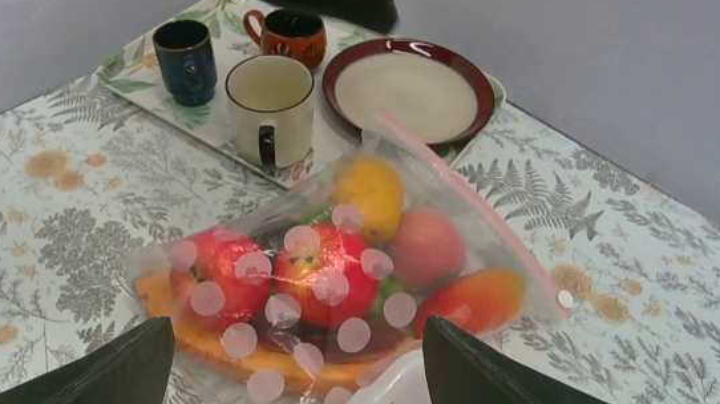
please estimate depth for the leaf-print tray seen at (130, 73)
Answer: ~670 mm.
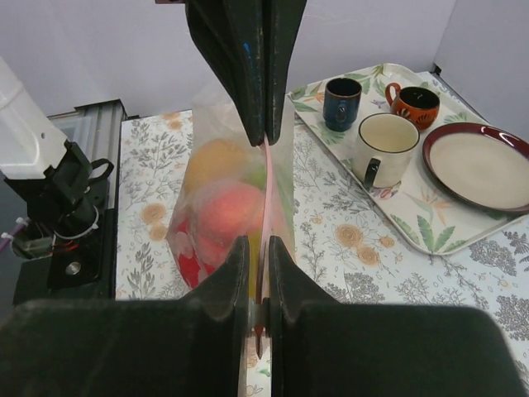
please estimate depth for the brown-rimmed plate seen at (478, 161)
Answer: ~547 mm.
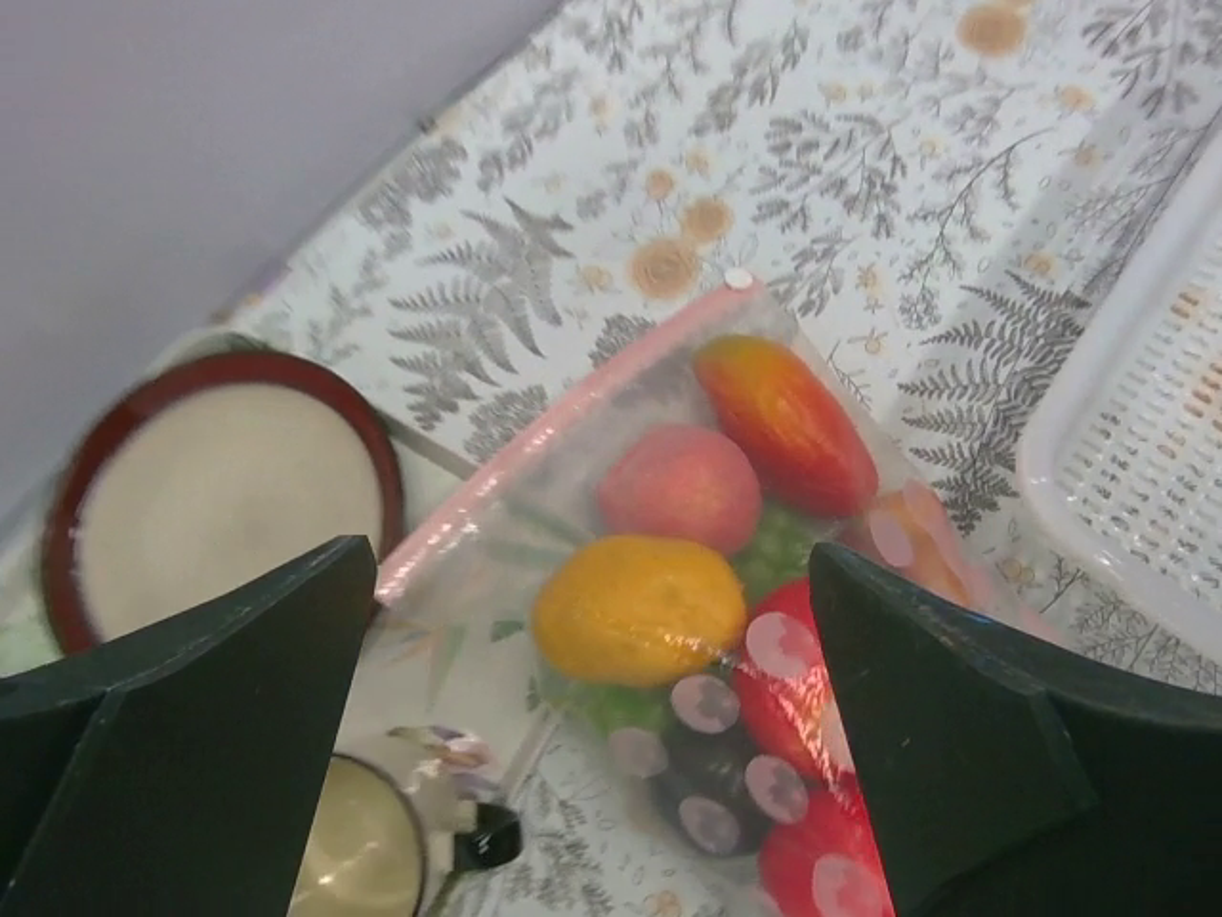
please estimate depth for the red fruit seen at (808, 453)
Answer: ~356 mm.
